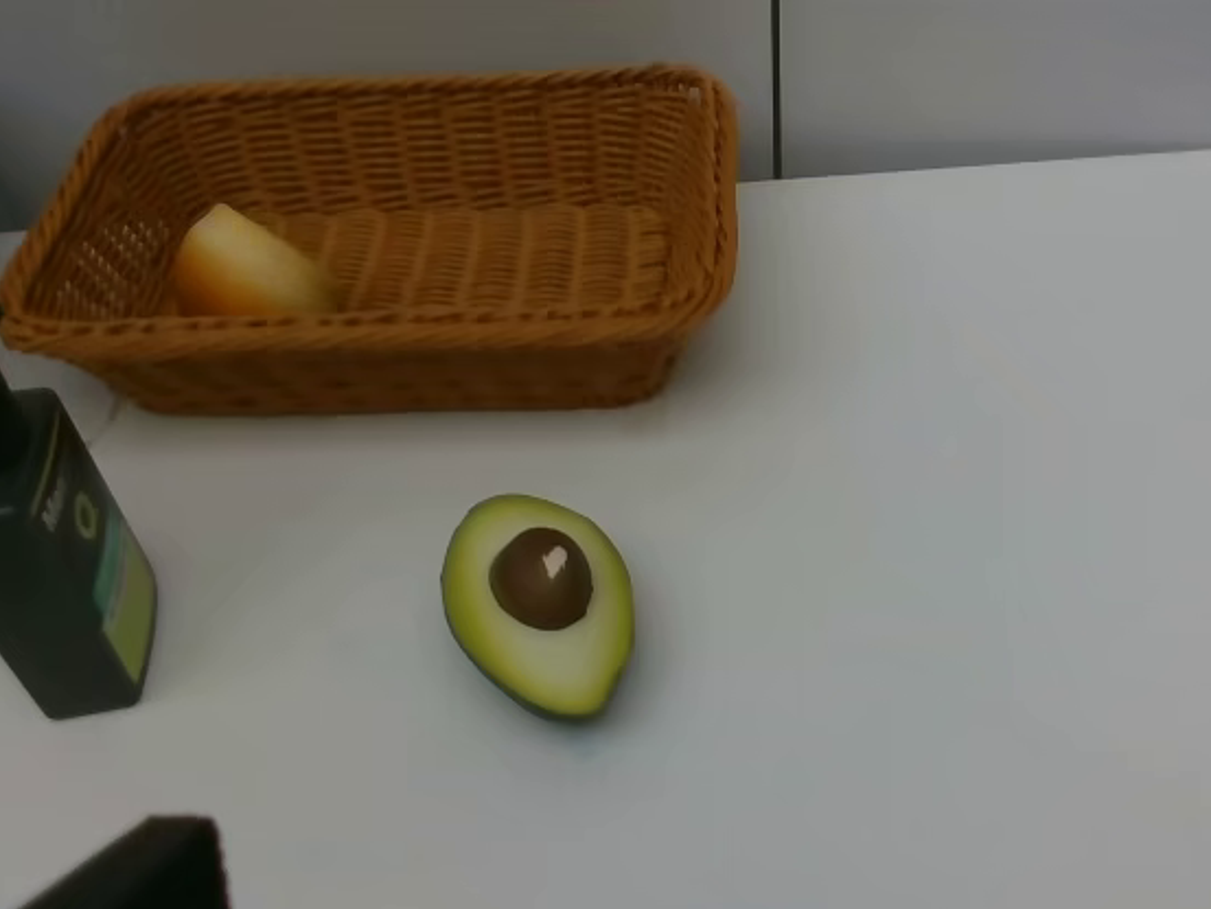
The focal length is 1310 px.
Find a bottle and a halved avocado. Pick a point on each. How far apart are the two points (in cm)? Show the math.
Bottle: at (71, 585), depth ≈ 42.5 cm
Halved avocado: at (539, 592), depth ≈ 44.0 cm
Difference in the image plane ≈ 14.7 cm
Depth difference = 44.0 − 42.5 = 1.5 cm
Distance = √(difference in the image plane² + depth difference²) = √(14.7² + 1.5²) = 14.8 cm
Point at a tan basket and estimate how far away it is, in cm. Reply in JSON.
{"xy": [524, 231], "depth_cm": 66.2}
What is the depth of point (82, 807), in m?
0.447
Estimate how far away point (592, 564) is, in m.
0.452
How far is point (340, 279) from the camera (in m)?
0.646
